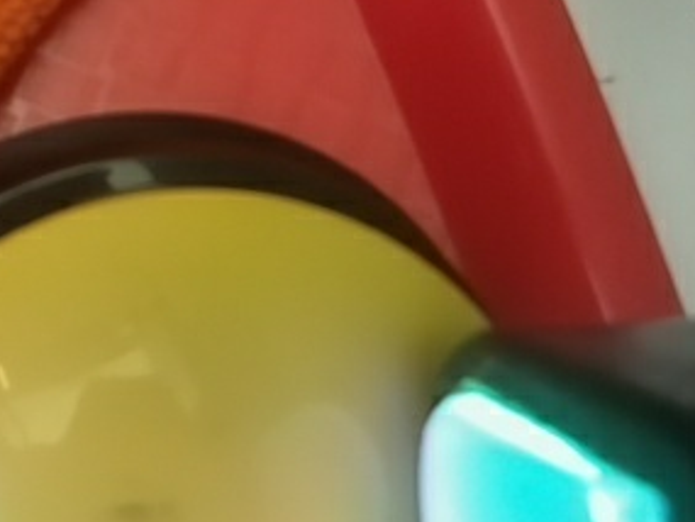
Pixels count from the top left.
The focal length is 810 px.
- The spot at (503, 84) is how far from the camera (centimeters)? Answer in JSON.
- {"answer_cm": 9.9}
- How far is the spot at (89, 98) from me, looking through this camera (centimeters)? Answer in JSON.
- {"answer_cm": 9.5}
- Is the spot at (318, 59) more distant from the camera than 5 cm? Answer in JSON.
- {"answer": true}
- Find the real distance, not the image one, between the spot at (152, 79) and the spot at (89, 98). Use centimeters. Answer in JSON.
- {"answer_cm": 0.9}
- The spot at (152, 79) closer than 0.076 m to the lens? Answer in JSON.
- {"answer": false}
